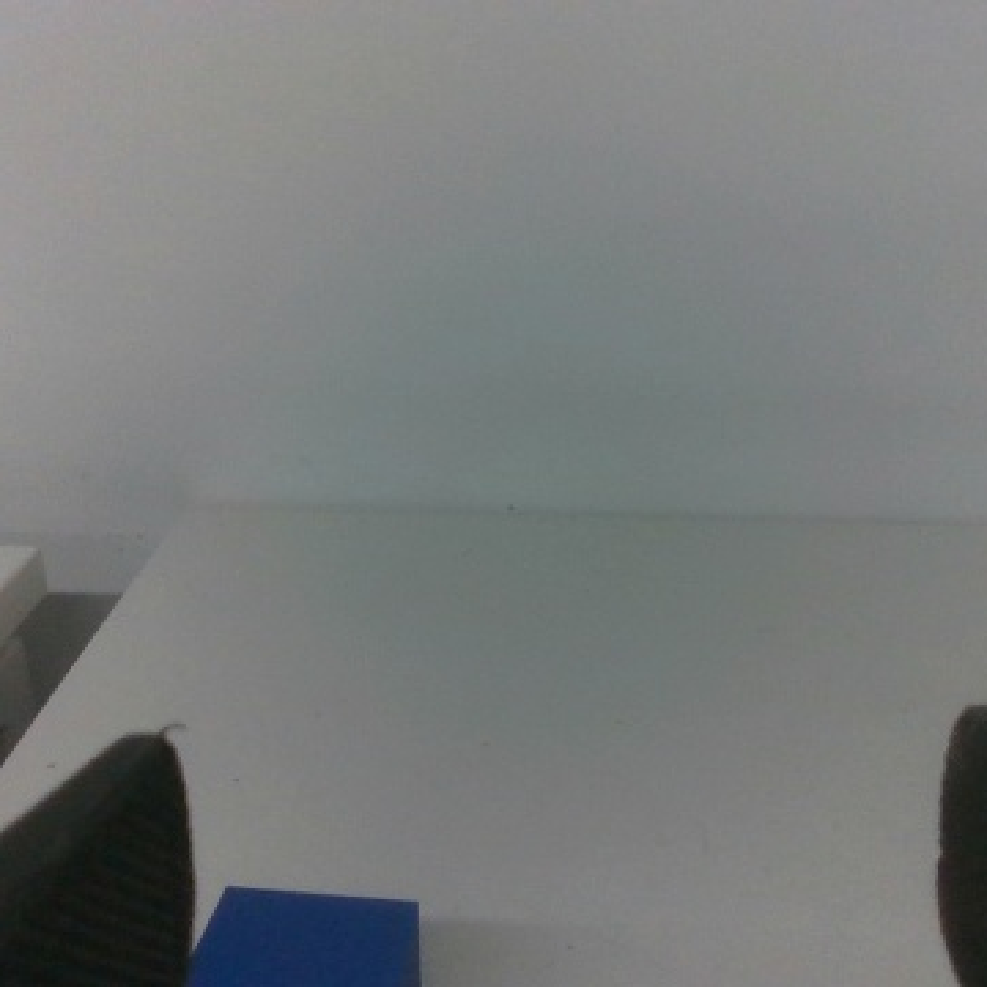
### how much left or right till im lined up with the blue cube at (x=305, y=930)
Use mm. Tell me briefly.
For the blue cube at (x=305, y=930): 58 mm to the left.

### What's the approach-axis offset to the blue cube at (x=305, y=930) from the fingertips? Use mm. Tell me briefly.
144 mm ahead.

